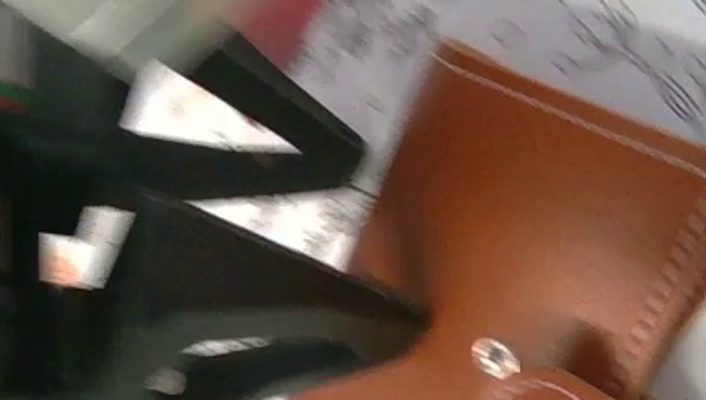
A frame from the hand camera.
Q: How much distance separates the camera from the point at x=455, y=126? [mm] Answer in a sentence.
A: The camera sees the point at x=455, y=126 at a depth of 162 mm.
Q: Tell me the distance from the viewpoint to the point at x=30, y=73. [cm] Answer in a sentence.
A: The distance from the camera to the point at x=30, y=73 is 12.0 cm.
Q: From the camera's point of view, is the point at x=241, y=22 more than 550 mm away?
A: Nope
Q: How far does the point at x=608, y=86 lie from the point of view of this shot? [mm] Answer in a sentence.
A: The distance from the camera to the point at x=608, y=86 is 162 mm.
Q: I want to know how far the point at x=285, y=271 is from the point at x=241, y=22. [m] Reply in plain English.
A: Straight-line distance, the point at x=285, y=271 to the point at x=241, y=22: 0.121 m.
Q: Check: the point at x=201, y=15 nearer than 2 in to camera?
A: Nope
